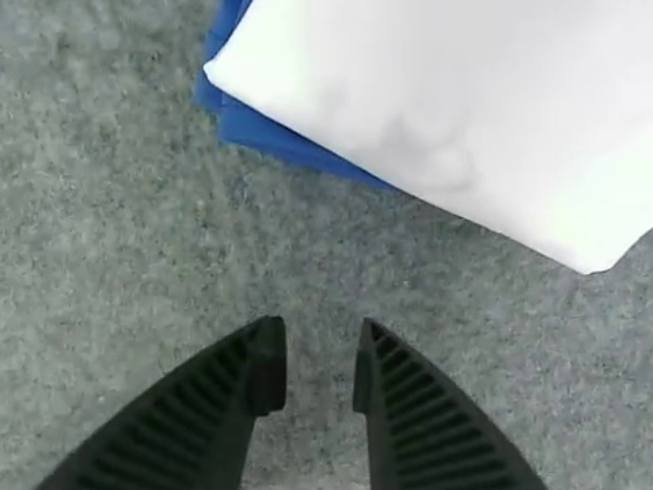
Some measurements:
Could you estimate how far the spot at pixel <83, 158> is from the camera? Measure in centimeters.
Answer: 23.3 centimeters from the camera.
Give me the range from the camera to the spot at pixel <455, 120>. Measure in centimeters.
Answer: It's roughly 17.4 centimeters from the lens.
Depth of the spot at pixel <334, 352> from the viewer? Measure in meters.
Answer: I'd say 0.259 meters.
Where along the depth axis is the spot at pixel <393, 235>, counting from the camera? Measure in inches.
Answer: About 9.8 inches.
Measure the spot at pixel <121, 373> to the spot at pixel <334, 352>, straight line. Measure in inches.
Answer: Approximately 3.5 inches.
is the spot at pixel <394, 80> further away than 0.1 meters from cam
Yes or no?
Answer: Yes.
